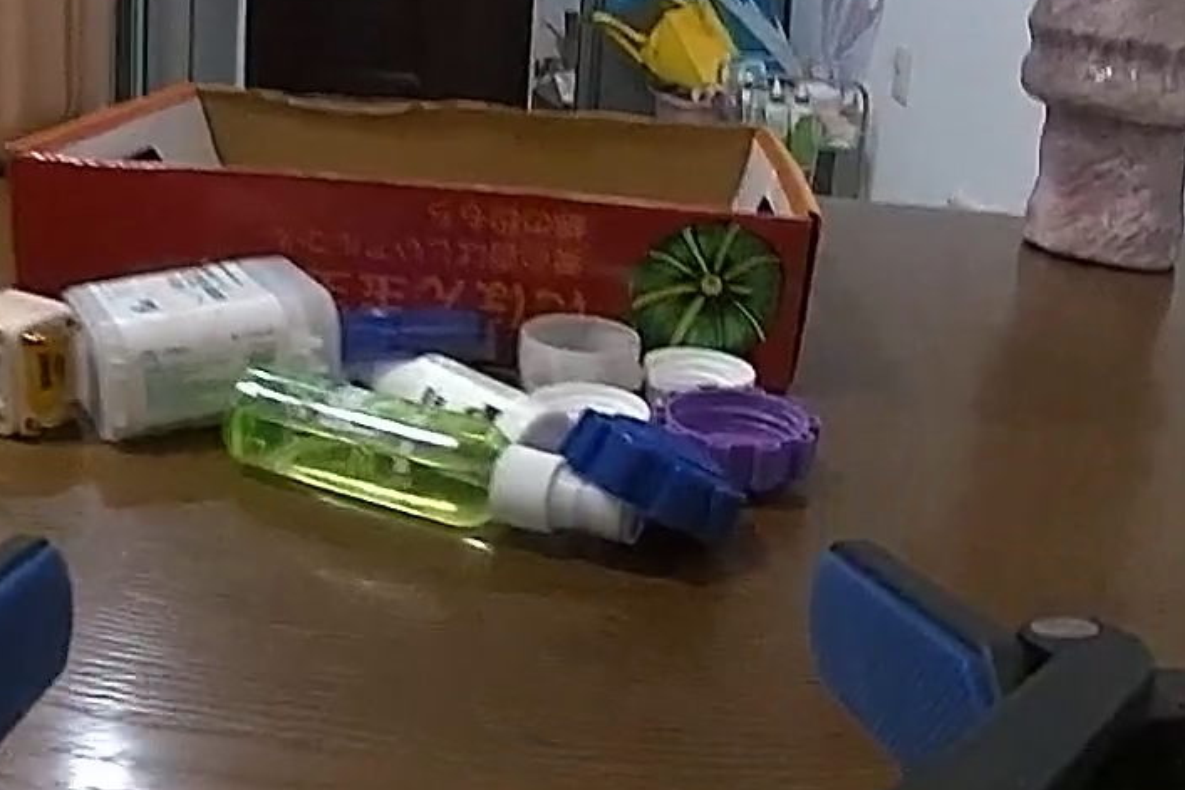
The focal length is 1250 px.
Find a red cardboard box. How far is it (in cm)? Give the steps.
Pixel: (681, 233)
Endpoints: (10, 160), (813, 263)
Size in pixels = √((813 − 10)² + (263 − 160)²) = 810 px
Real size ≈ 32.4 cm
Distance from the camera = focal length × real size ÷ size in pixels = 1250 × 32.4 ÷ 810 = 50.0 cm
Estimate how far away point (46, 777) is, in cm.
23.6
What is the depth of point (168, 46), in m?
4.317
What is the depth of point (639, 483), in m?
0.328
